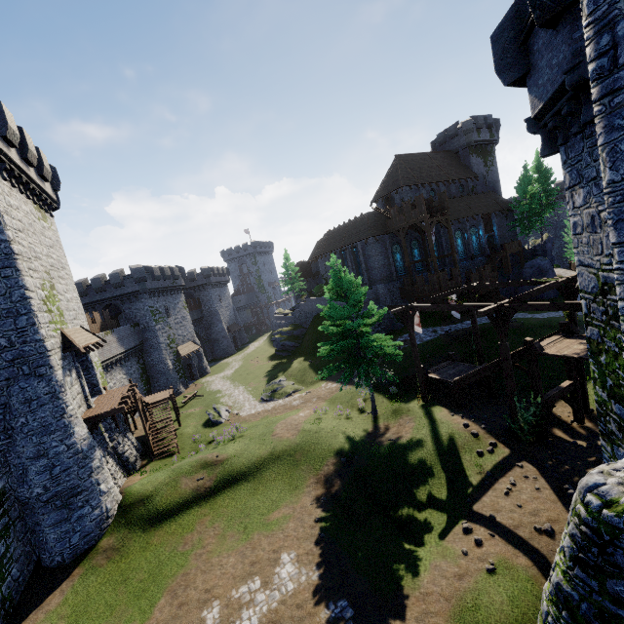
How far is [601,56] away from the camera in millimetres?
4484

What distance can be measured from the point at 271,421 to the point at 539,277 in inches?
1636

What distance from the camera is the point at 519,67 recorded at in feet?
33.0

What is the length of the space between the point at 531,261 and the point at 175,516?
162 ft

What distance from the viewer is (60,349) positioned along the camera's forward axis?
1727cm

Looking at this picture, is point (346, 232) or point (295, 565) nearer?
point (295, 565)

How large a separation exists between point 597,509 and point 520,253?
4641 cm

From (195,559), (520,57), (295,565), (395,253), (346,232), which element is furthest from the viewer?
(346,232)

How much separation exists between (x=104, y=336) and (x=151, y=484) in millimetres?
18321

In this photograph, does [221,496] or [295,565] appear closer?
[295,565]

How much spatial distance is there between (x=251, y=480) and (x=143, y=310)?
96.2ft

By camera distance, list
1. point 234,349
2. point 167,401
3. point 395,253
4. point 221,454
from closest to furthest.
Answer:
point 221,454, point 167,401, point 395,253, point 234,349

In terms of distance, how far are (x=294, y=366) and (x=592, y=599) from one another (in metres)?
34.2

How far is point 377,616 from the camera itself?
9445 mm

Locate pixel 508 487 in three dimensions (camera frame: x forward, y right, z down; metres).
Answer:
(12.51, 7.88, 7.02)

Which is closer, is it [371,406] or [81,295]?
[371,406]

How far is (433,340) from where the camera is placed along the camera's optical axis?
2880 cm

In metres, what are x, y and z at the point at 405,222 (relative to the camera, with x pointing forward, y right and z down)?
(33.91, 10.12, -9.70)

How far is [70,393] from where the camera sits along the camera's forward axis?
55.2 ft

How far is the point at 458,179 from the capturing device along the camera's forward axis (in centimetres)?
4659

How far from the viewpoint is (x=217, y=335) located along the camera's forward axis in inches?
2335

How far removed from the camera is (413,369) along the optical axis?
2580 cm

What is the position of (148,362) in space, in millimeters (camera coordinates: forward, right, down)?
(39375, -20610, 6337)
